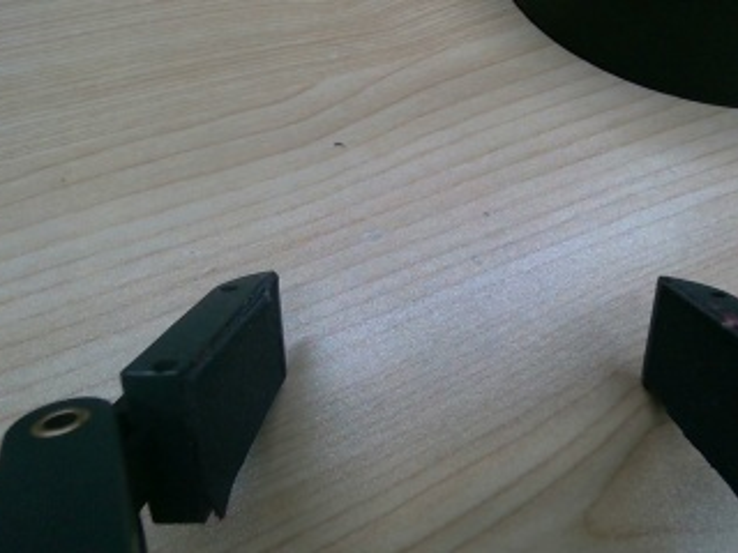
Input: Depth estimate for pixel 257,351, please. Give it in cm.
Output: 8.0 cm
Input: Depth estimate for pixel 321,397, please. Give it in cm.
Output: 10.2 cm
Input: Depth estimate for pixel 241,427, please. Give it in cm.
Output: 7.4 cm
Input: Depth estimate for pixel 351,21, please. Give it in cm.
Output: 16.0 cm
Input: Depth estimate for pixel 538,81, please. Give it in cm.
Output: 14.3 cm
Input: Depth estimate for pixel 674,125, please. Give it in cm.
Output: 13.2 cm
